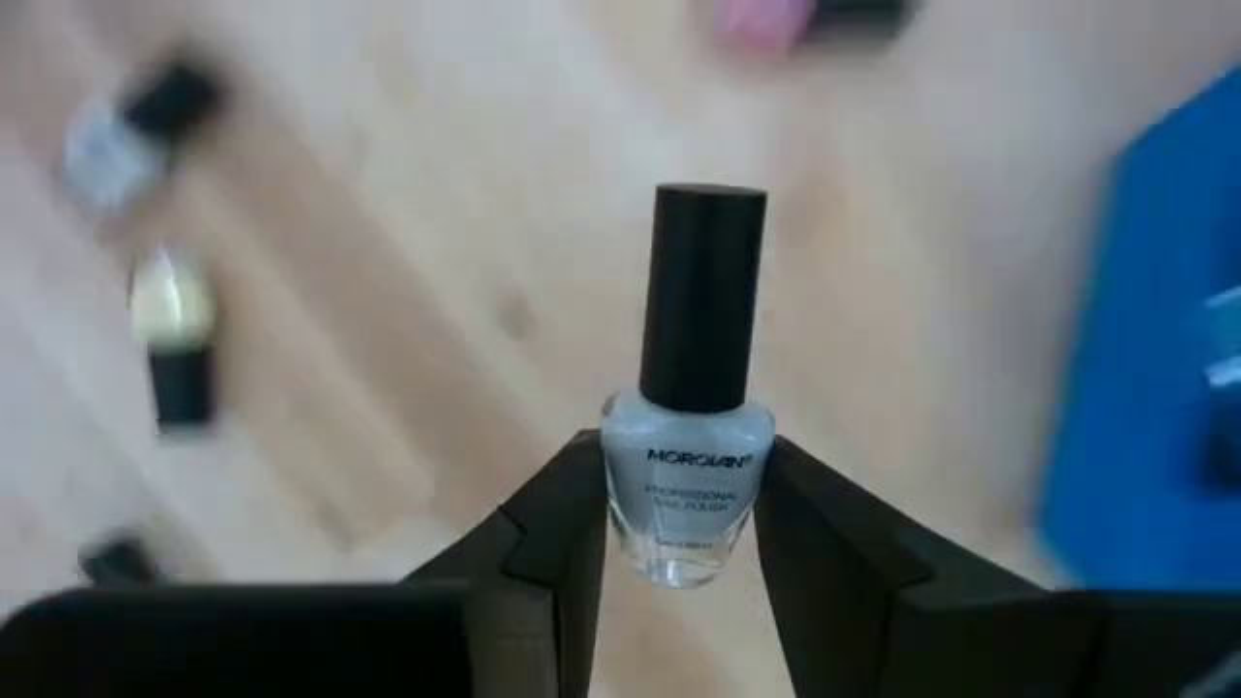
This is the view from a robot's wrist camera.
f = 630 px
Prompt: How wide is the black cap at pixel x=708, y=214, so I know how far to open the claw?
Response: roughly 15 millimeters

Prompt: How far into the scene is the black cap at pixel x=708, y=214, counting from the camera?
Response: The black cap at pixel x=708, y=214 sits about 85 millimeters away.

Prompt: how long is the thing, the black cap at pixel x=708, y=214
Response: around 33 millimeters

